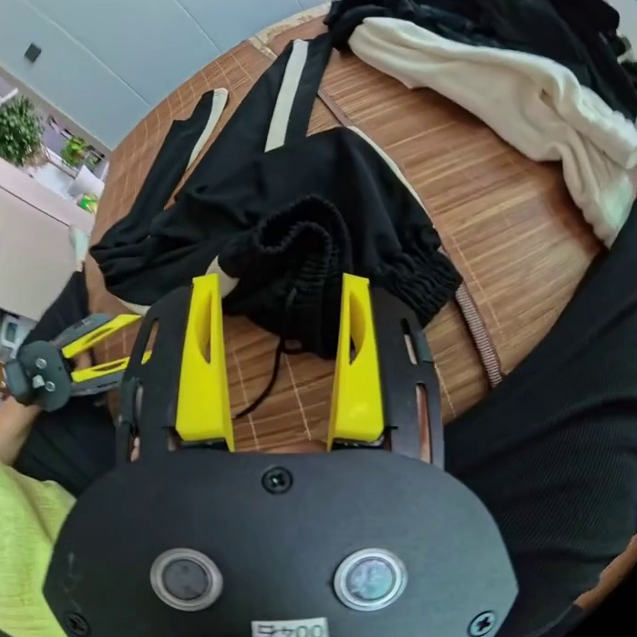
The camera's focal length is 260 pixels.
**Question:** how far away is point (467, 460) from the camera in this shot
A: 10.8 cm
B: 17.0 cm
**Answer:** B: 17.0 cm

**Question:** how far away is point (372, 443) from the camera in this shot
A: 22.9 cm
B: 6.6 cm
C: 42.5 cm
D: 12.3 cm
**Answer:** B: 6.6 cm

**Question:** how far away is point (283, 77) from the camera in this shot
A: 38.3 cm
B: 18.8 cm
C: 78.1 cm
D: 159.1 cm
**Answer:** A: 38.3 cm

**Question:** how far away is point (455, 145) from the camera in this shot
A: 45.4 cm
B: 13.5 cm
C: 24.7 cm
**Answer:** C: 24.7 cm

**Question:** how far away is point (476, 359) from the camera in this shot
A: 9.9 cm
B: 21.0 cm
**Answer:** B: 21.0 cm

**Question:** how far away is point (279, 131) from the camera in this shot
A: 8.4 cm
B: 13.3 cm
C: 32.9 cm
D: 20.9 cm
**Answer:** C: 32.9 cm

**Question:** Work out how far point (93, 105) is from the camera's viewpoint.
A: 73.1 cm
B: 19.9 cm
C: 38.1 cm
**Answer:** A: 73.1 cm

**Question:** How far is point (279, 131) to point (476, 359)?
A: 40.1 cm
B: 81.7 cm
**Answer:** A: 40.1 cm

